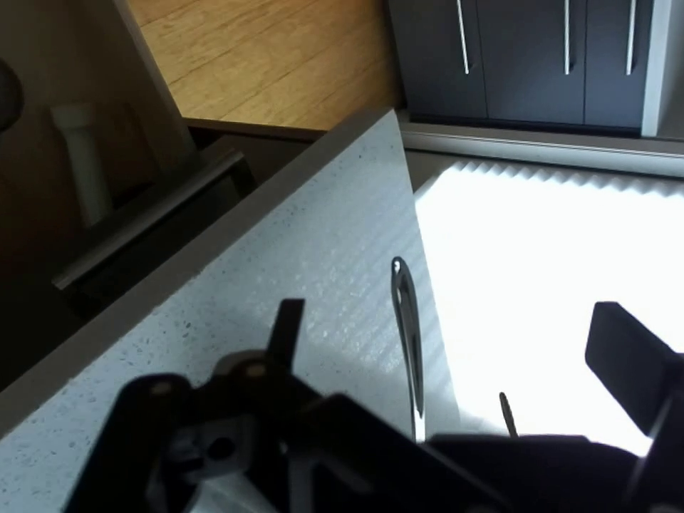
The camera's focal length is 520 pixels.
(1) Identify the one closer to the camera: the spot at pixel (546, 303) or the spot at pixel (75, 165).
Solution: the spot at pixel (75, 165)
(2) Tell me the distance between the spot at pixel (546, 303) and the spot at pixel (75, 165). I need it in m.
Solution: 0.965 metres
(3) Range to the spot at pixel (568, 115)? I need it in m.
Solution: 2.517 metres
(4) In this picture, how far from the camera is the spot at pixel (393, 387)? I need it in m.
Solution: 0.534 metres
